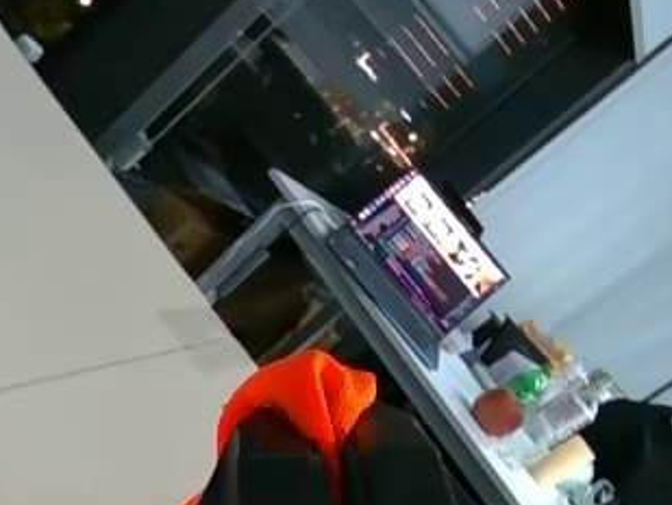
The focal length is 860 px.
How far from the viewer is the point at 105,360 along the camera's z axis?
469mm

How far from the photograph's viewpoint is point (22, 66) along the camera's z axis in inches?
27.86

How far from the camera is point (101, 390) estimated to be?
1.447 ft

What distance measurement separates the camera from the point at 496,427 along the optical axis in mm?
1555

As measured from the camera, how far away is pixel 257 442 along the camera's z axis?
0.255 feet

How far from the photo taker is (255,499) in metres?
0.07

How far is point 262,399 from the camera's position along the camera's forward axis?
88mm

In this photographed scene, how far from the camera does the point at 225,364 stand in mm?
622
